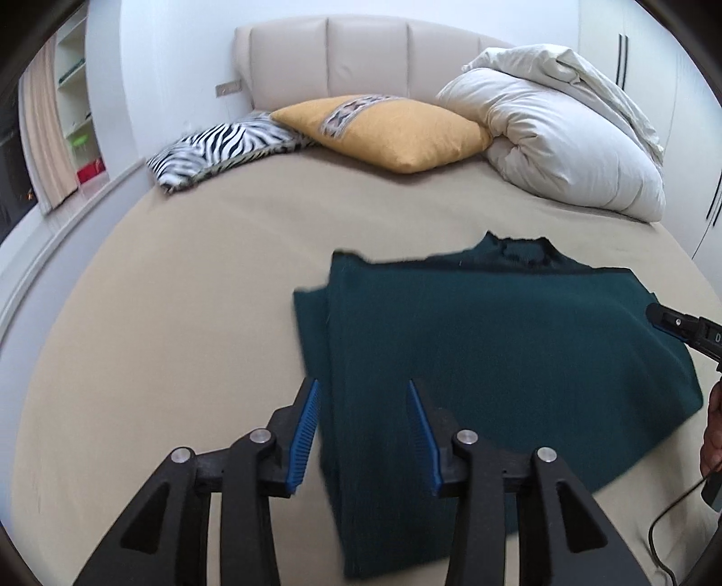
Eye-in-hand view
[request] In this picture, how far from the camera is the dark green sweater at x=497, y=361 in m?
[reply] The dark green sweater at x=497, y=361 is at a depth of 0.192 m.
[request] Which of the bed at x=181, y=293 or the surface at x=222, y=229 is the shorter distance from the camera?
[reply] Of the bed at x=181, y=293 and the surface at x=222, y=229, the lower depth value goes to the bed at x=181, y=293.
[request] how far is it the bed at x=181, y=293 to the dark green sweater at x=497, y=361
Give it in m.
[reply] The distance separating the bed at x=181, y=293 and the dark green sweater at x=497, y=361 is roughly 0.295 m.
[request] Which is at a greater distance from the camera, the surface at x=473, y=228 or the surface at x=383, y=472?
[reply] Between the surface at x=473, y=228 and the surface at x=383, y=472, the more distant from the lens is the surface at x=473, y=228.
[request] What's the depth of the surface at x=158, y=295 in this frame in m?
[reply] The range from the camera to the surface at x=158, y=295 is 0.233 m.
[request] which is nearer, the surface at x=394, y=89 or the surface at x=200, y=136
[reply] The surface at x=394, y=89 and the surface at x=200, y=136 differ in depth, and the closer of them is the surface at x=200, y=136.
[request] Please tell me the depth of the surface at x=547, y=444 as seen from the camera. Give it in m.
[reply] Measured from the camera, the surface at x=547, y=444 is 0.145 m away.
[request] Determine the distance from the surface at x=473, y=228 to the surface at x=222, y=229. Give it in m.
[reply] The surface at x=222, y=229 lies at a distance from the surface at x=473, y=228 of about 0.321 m.
